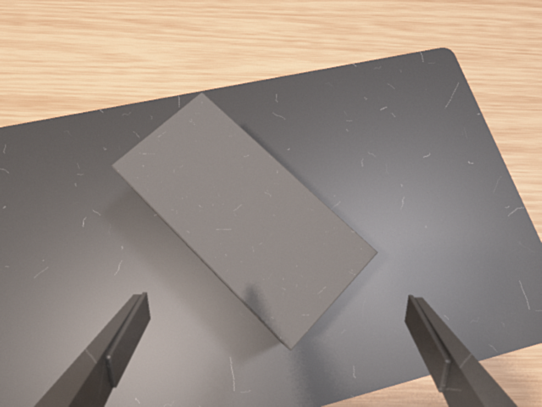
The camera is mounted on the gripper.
range to the box at [246, 218] - 229 mm
extra depth of the point at [365, 27] over the point at [212, 172] - 139 mm
sensor-to-point at [506, 115] distance - 352 mm
